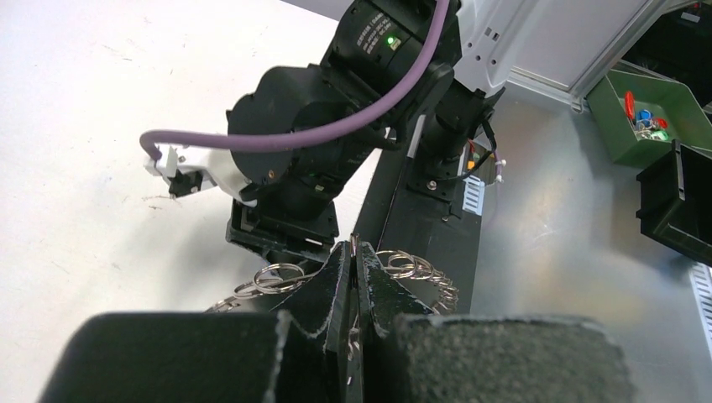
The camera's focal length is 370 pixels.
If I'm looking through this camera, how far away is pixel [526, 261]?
49.4 cm
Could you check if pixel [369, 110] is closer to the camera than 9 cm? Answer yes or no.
No
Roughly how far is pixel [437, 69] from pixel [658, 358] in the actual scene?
48.8 cm
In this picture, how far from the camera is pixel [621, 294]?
49.9 cm
